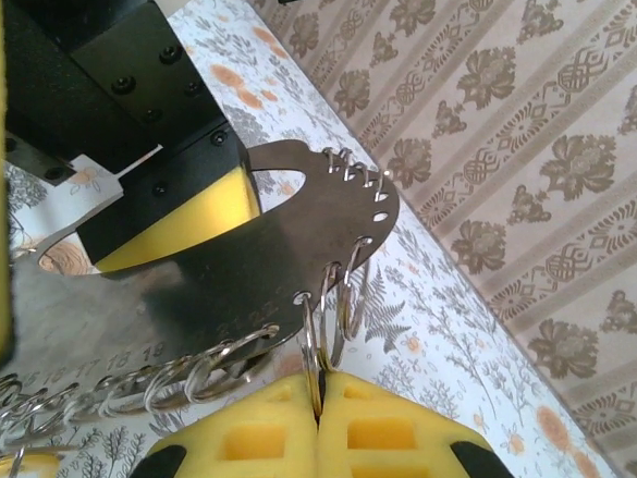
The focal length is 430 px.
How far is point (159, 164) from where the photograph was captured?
0.141 metres

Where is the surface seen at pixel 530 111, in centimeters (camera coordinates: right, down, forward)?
(22.9, -13.8, 45.8)

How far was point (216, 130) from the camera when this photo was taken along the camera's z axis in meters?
0.142

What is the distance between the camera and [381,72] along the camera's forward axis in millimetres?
579

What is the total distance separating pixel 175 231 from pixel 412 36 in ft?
1.676

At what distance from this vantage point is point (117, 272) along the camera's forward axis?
0.440ft

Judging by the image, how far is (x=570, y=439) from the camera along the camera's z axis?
404mm

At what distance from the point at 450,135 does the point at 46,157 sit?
1.569ft

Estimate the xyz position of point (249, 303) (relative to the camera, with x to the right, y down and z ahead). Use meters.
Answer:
(-0.017, 0.016, 0.108)

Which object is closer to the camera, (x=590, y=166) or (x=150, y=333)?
(x=150, y=333)

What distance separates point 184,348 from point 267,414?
40mm

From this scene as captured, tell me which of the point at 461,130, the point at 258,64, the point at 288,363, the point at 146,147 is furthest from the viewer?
the point at 258,64

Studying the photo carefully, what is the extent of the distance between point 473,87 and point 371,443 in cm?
50.4

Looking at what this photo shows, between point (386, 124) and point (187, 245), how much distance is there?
1.636 feet

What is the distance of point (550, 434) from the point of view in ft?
1.286

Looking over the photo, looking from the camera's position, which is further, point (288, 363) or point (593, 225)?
point (593, 225)

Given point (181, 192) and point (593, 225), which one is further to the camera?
point (593, 225)

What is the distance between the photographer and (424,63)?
535 millimetres

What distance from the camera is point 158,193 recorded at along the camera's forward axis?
13.9 centimetres

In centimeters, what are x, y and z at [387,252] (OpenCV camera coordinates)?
(7.0, 1.3, 43.9)

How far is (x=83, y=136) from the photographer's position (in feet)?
0.390

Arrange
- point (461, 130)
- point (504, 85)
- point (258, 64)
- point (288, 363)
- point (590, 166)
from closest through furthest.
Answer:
point (288, 363) < point (590, 166) < point (504, 85) < point (461, 130) < point (258, 64)

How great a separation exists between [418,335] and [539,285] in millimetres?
185
